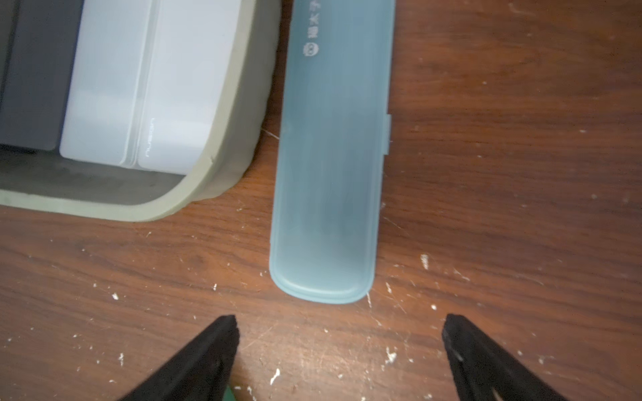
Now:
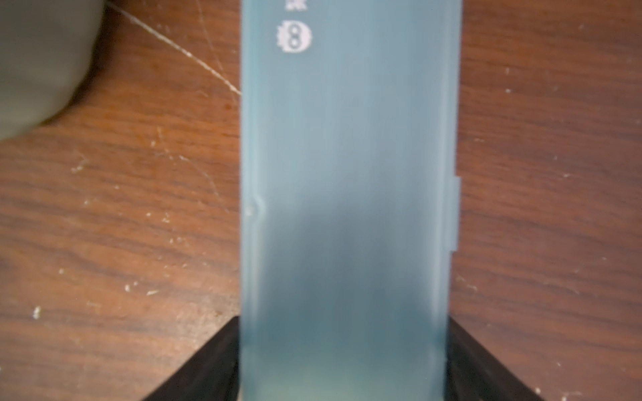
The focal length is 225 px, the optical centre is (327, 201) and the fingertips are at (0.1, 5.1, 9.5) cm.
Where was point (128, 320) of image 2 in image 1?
[261, 293]
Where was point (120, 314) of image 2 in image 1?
[256, 289]
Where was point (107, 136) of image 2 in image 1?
[254, 192]
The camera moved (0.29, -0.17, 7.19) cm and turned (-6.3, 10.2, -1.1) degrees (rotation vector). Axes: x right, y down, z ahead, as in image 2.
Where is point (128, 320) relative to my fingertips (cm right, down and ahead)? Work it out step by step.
Match in image 1: (261, 293)
Lens distortion: small
With the camera's turn undone = (261, 293) rotated by (6.3, -10.2, 1.1) degrees = (217, 269)
Parallax in x = 217 - 128 = 89 px
Pixels from centre = 217 - 327 = -110 px
Depth = (focal length · move right - pixels from centre · move ahead) / parallax = (225 · 0.29 - (-110) · 7.19) / 89 = (65.25 - (-790.9)) / 89 = 856.15 / 89 = 9.6 cm
Right of the camera ≈ -8.6 cm
Down from the camera ≈ 4.8 cm
Offset = (right, down, depth) - fingertips = (-8.6, 4.8, 9.6) - (0.1, 5.1, 9.5) = (-8.7, -0.3, 0.1) cm
Would closing now pinch that exact spot? no
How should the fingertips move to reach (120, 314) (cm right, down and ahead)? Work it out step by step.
Match in image 1: (256, 289)
Lens distortion: small
With the camera's turn undone = (256, 289) rotated by (6.3, -10.2, 1.1) degrees = (211, 265)
Parallax in x = 211 - 120 = 91 px
Pixels from centre = 211 - 327 = -116 px
Depth = (focal length · move right - pixels from centre · move ahead) / parallax = (225 · 0.29 - (-116) · 7.19) / 91 = (65.25 - (-834.04)) / 91 = 899.29 / 91 = 9.9 cm
Right of the camera ≈ -9.2 cm
Down from the camera ≈ 4.7 cm
Offset = (right, down, depth) - fingertips = (-9.2, 4.7, 9.9) - (0.1, 5.1, 9.5) = (-9.3, -0.4, 0.4) cm
Would closing now pinch that exact spot? no
